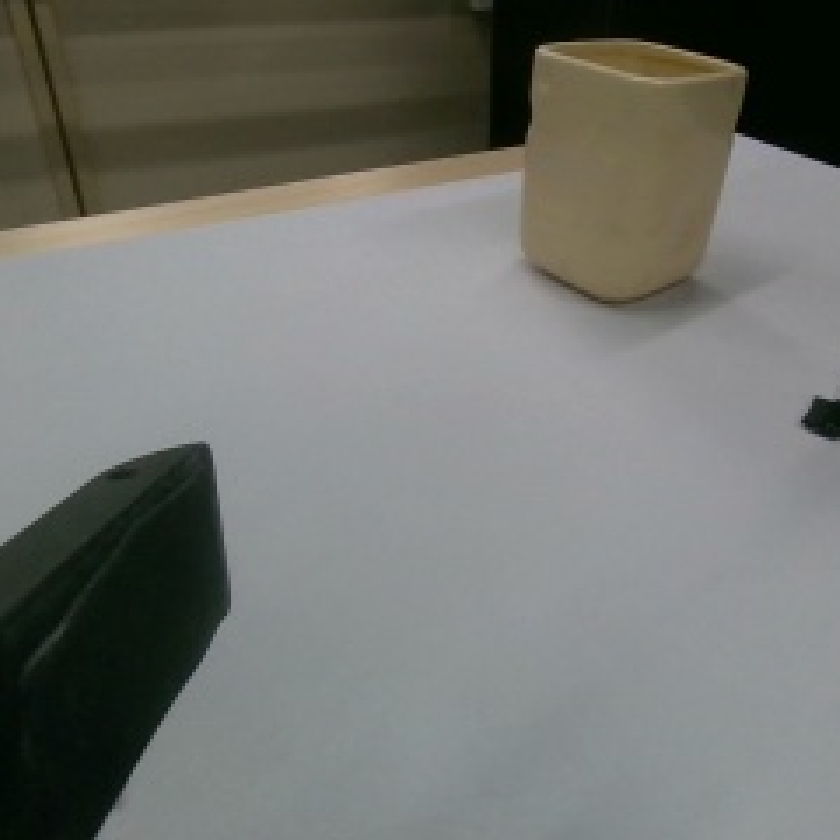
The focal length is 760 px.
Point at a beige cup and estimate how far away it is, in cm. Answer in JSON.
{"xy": [638, 99], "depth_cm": 32.6}
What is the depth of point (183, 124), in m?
1.410
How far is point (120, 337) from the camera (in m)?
0.326
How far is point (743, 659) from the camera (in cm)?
21.5
